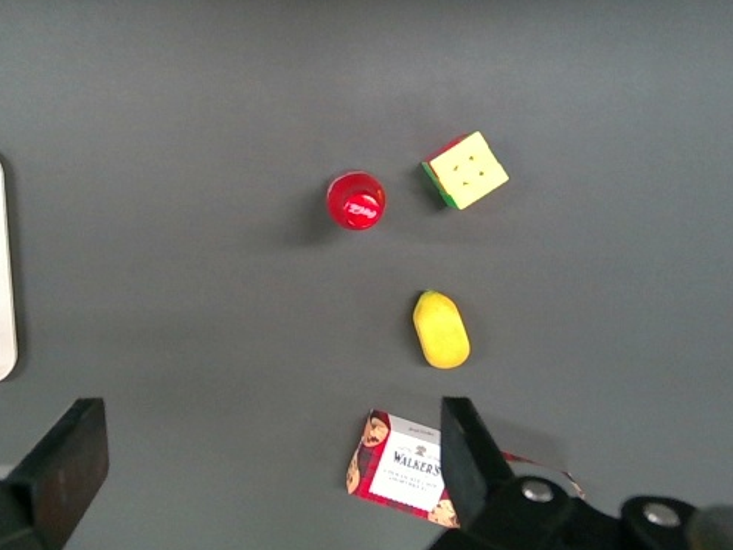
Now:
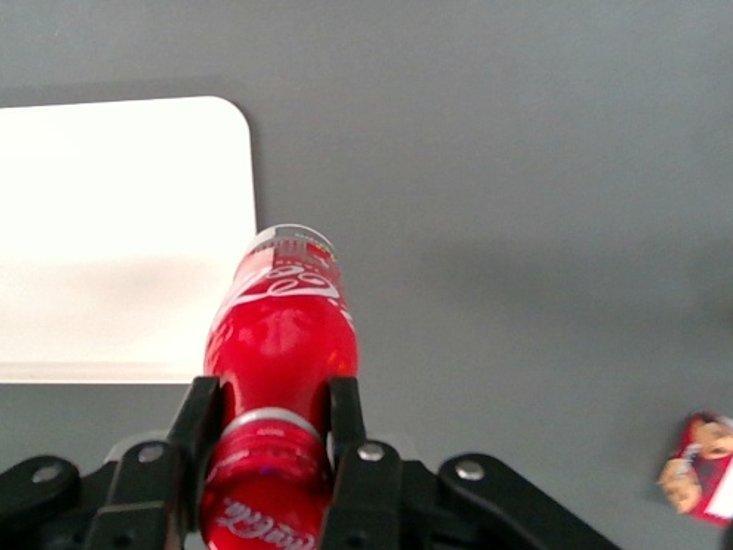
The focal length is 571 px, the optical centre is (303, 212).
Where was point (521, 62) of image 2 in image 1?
[215, 124]
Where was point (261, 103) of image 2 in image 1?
[20, 152]
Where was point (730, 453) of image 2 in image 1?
[382, 441]
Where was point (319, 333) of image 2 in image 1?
out of view
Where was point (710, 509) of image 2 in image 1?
[370, 489]
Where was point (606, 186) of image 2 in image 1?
[286, 223]
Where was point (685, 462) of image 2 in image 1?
[357, 452]
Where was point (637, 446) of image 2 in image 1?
[327, 440]
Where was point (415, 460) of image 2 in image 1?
on the gripper
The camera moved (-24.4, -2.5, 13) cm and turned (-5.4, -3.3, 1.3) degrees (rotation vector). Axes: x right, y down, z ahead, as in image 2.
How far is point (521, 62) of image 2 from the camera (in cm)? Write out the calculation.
Match in image 1: (215, 124)
Lens distortion: small
Without the rotation = (215, 124) rotated by (5.4, 3.3, -1.3) degrees = (244, 70)
Shift in x = 244 - 521 = -277 px
Pixels from centre = 244 - 303 = -59 px
Depth = (focal length · move right - pixels from centre · move ahead) / shift = (571 · (-24.4) - (-59) · 13) / (-277) = (-13932.4 - (-767)) / (-277) = -13165.4 / (-277) = 47.5 cm
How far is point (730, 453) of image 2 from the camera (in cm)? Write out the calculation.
Match in image 1: (382, 441)
Lens distortion: small
Without the rotation = (382, 441) rotated by (5.4, 3.3, -1.3) degrees = (417, 380)
Shift in x = 417 - 730 = -313 px
Pixels from centre = 417 - 303 = 114 px
Depth = (focal length · move right - pixels from centre · move ahead) / shift = (571 · (-24.4) - 114 · 13) / (-313) = (-13932.4 - 1482) / (-313) = -15414.4 / (-313) = 49.2 cm
